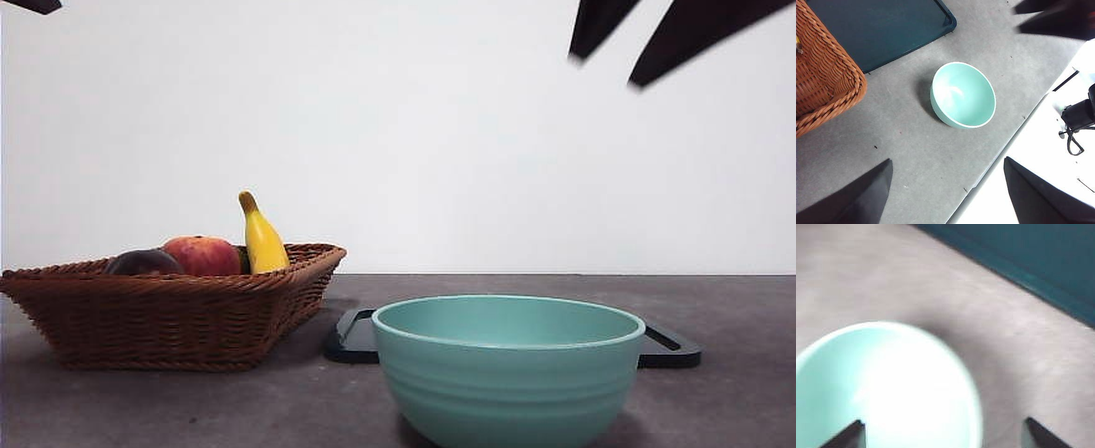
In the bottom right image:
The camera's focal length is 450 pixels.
- relative depth pixel <1032, 351> wrt pixel <974, 397>: 52 mm
- relative depth pixel <816, 320> wrt pixel <840, 364>: 47 mm
- pixel <893, 352> distance from lens: 300 mm
- pixel <1070, 352> z distance from camera: 292 mm
- depth at pixel <1057, 387>: 289 mm
